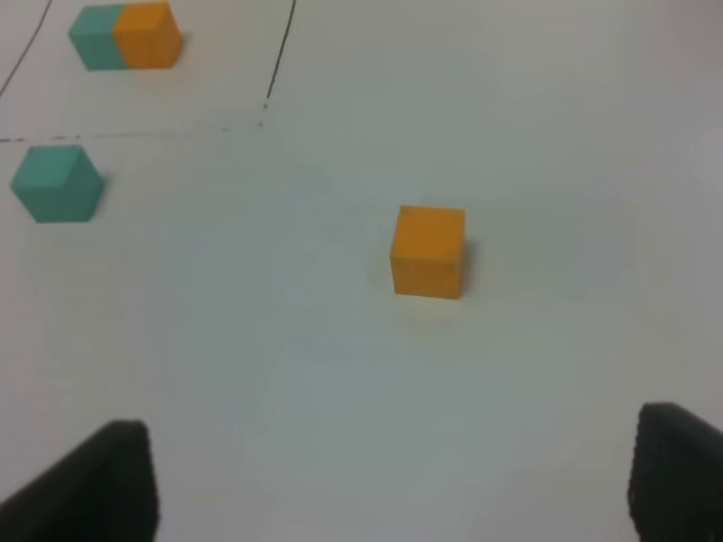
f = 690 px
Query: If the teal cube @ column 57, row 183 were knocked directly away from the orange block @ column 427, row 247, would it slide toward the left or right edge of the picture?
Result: Left
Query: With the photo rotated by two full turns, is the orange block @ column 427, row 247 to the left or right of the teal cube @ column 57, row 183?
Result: Right
